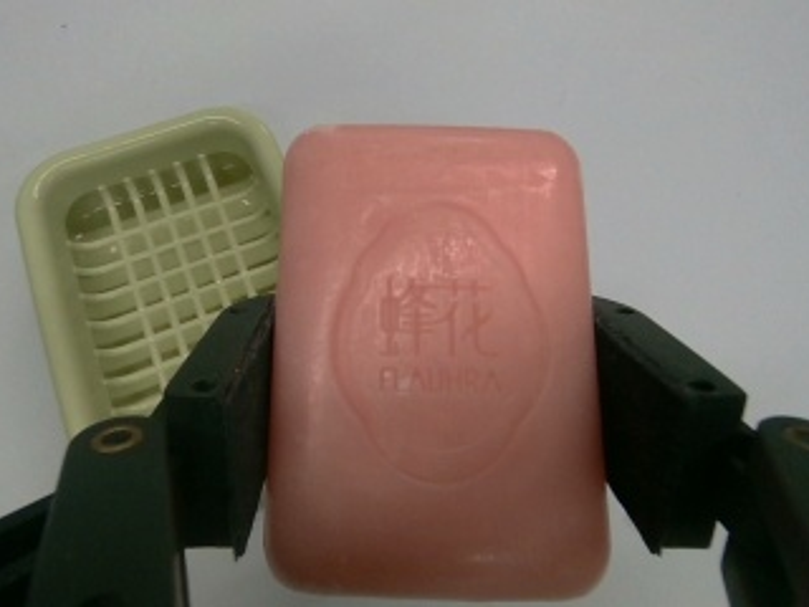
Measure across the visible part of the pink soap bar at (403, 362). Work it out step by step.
Actual size ≈ 4.9 cm
Edge pixels: (274, 362), (592, 362)
Apparent size = 592 - 274 = 318 px
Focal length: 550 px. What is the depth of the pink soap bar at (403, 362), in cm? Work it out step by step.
Distance = focal length × actual size / apparent size = 550 × 4.9 / 318 = 8.5 cm
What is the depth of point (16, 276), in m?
0.195
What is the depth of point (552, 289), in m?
0.084
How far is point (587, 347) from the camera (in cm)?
8.5
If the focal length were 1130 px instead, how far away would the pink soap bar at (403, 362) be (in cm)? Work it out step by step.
Distance = focal length × actual size / apparent size = 1130 × 4.9 / 318 = 17.4 cm
